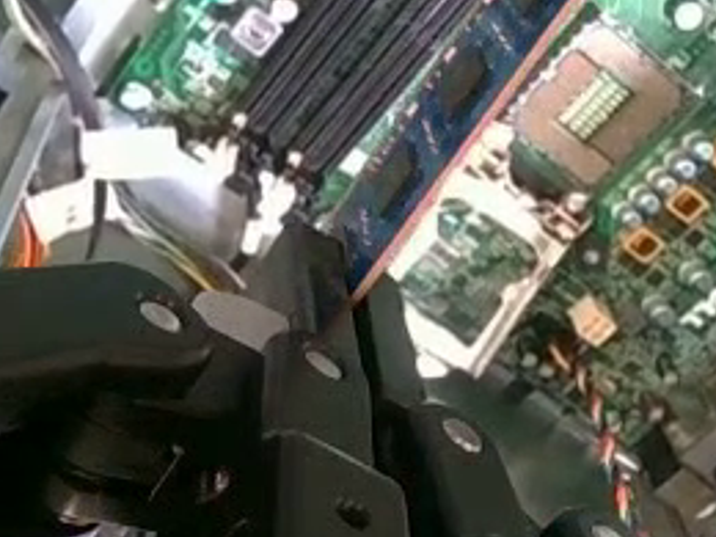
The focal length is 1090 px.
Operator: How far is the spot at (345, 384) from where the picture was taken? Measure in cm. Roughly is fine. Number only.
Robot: 12
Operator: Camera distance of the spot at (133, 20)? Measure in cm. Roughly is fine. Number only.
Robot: 32
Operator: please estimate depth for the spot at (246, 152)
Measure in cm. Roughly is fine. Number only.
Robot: 32
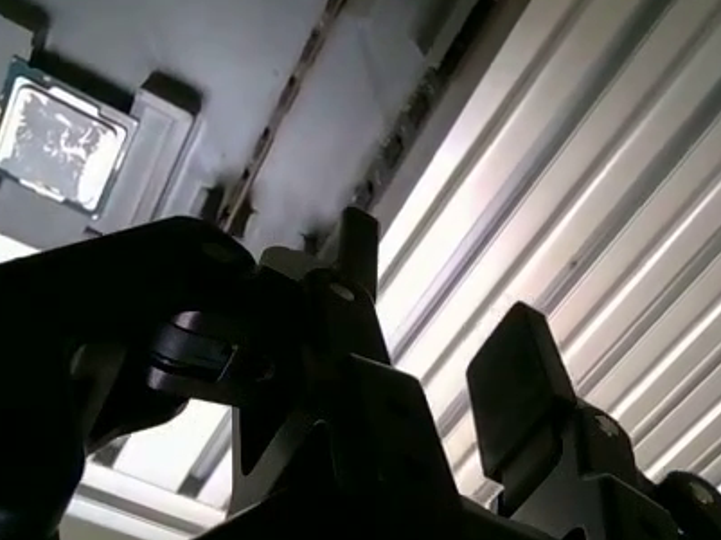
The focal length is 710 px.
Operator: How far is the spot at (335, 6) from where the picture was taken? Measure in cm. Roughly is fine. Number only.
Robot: 21
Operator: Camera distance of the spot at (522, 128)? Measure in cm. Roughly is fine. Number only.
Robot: 24
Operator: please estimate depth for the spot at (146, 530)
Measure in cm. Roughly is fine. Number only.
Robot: 33
